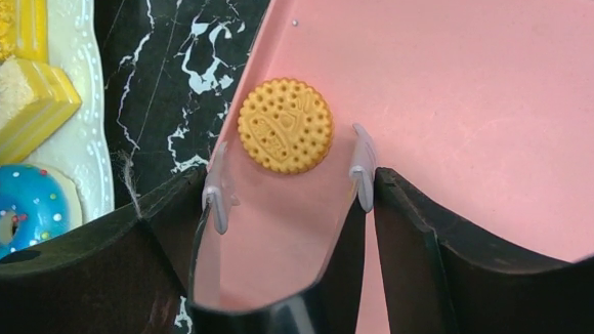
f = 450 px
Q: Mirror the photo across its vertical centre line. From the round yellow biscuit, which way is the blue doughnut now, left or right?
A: Right
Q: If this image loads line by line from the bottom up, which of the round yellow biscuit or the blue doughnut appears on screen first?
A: The blue doughnut
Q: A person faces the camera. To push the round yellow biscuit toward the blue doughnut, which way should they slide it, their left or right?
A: Right
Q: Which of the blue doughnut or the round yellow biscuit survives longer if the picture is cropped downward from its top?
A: The blue doughnut
